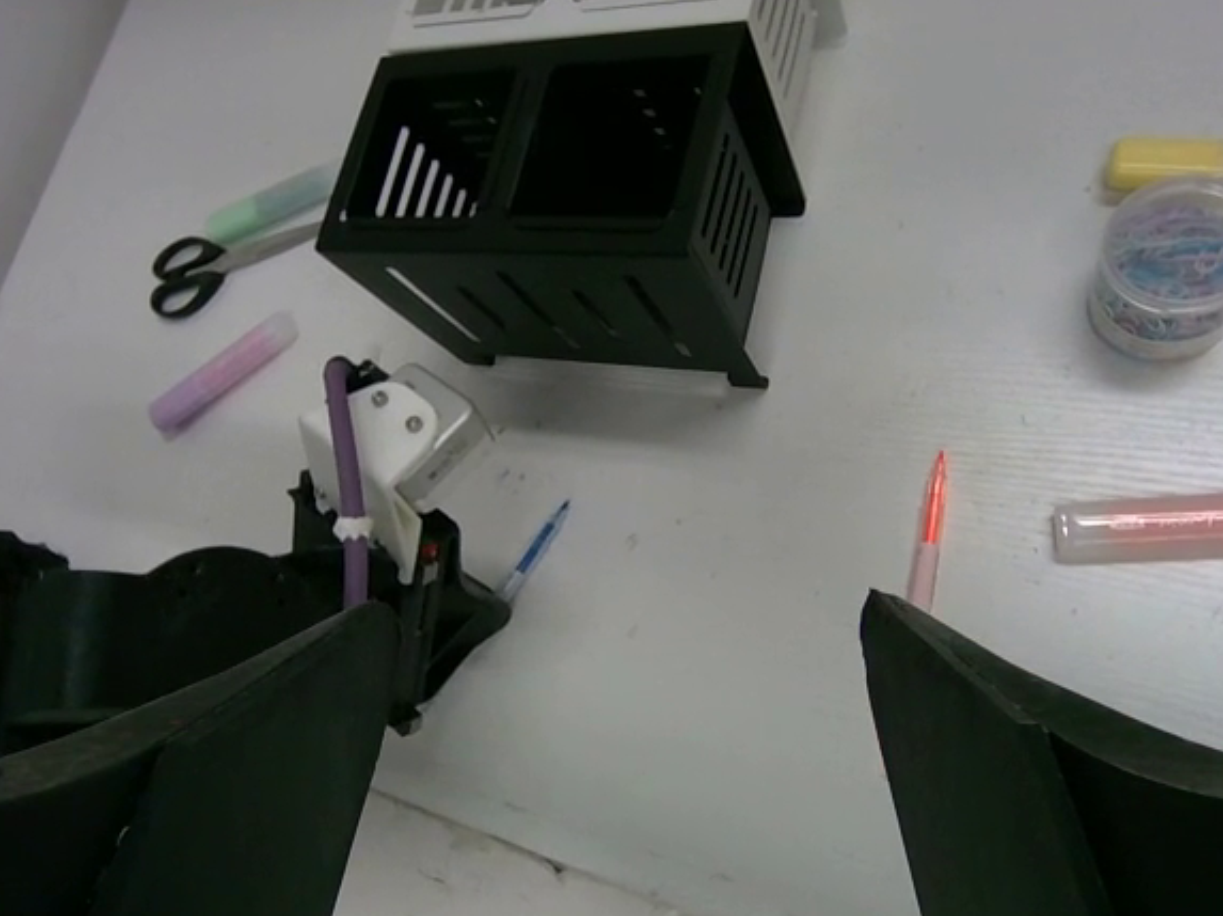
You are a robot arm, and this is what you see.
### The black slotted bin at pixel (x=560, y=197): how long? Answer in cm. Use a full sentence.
The span of the black slotted bin at pixel (x=560, y=197) along its longest direction is 23.0 cm.

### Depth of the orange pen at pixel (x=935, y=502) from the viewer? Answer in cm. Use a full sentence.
The orange pen at pixel (x=935, y=502) appears at a camera distance of 38.2 cm.

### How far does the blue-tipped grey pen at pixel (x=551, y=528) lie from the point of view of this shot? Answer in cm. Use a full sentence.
In camera coordinates, the blue-tipped grey pen at pixel (x=551, y=528) has a depth of 45.2 cm.

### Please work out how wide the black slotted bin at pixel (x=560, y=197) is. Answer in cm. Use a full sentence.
Width-wise, the black slotted bin at pixel (x=560, y=197) comes in at 15.1 cm.

